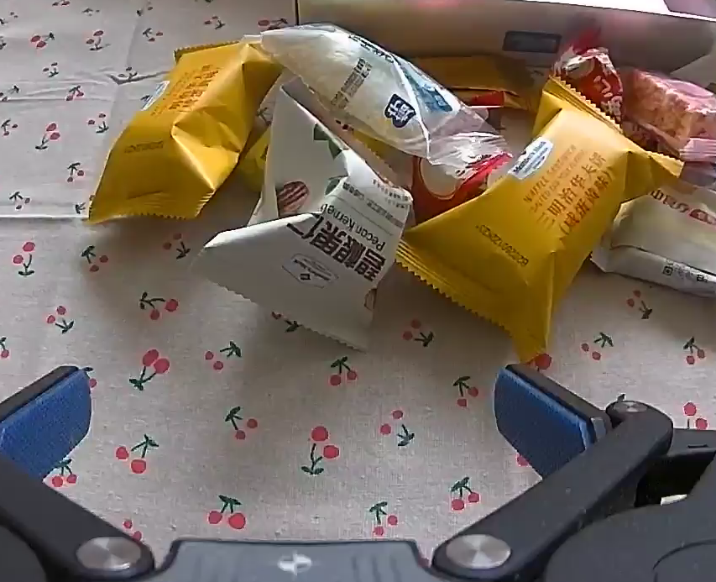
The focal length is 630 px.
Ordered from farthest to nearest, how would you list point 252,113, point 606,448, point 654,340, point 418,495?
1. point 252,113
2. point 654,340
3. point 418,495
4. point 606,448

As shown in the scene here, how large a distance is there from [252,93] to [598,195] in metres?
0.16

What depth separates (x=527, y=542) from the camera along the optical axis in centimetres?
6.6

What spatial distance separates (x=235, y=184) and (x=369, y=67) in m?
0.08

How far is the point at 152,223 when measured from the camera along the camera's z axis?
278 mm

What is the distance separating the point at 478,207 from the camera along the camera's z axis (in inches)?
9.17

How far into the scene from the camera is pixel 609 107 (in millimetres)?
277

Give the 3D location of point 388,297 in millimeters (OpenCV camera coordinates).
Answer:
(13, 3, 262)

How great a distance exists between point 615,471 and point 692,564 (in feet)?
0.07

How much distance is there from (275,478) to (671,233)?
0.20m

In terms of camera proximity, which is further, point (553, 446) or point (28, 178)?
point (28, 178)

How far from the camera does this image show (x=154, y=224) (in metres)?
0.28

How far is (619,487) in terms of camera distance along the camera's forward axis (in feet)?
0.26

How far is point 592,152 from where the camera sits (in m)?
0.23

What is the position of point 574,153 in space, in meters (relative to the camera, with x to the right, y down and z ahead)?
(0.087, -0.053, 0.235)

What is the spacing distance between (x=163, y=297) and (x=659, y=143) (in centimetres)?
23.6

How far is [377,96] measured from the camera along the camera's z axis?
25.1cm

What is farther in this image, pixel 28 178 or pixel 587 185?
pixel 28 178

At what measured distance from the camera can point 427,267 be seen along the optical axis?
0.24m

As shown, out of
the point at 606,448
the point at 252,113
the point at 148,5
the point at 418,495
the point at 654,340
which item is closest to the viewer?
the point at 606,448

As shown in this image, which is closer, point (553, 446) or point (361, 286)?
point (553, 446)

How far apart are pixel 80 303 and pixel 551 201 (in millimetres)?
202

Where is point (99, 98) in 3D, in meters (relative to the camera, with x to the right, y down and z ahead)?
(-0.144, -0.106, 0.316)
